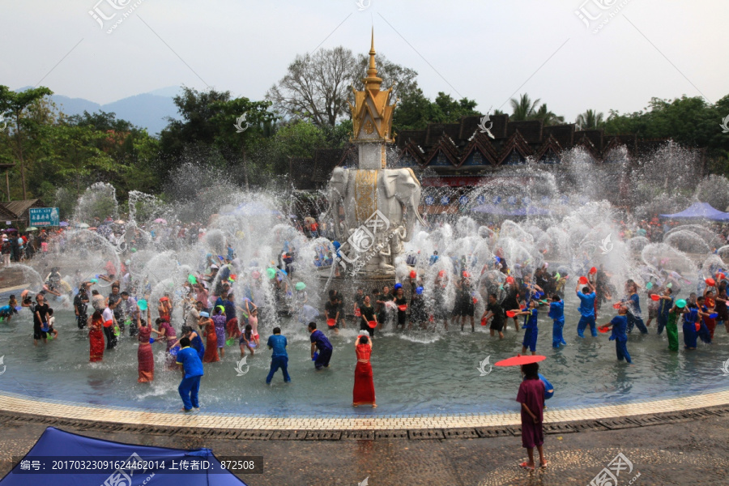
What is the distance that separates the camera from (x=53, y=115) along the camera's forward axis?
50.2 metres

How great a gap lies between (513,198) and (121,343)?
25.0 metres

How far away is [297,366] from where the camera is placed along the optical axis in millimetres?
11016

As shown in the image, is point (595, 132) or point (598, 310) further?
point (595, 132)

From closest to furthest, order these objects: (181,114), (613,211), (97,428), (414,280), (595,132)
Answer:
1. (97,428)
2. (414,280)
3. (613,211)
4. (595,132)
5. (181,114)

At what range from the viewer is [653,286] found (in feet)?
45.8

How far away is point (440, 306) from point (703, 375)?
5528mm

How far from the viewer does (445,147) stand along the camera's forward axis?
39.1 m

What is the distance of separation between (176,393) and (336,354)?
3.40 metres

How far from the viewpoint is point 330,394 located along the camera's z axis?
31.3 ft

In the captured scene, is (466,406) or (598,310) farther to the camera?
(598,310)

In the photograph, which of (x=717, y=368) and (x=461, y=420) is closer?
(x=461, y=420)

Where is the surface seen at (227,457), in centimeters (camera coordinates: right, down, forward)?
(-174, 271, 722)

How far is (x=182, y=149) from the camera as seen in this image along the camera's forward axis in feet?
152

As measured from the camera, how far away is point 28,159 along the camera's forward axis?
46906 mm

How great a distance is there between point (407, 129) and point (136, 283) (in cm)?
3715

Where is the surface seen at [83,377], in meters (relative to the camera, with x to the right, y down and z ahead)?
(-5.19, 2.50, 10.55)

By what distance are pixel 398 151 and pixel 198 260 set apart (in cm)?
2473

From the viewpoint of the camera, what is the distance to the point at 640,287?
1669 centimetres

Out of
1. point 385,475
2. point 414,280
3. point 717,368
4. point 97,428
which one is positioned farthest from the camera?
point 414,280

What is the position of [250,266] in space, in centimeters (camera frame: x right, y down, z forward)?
(-315, 66, 1577)

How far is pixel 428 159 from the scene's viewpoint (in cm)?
3962

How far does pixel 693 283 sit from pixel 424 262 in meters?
8.68
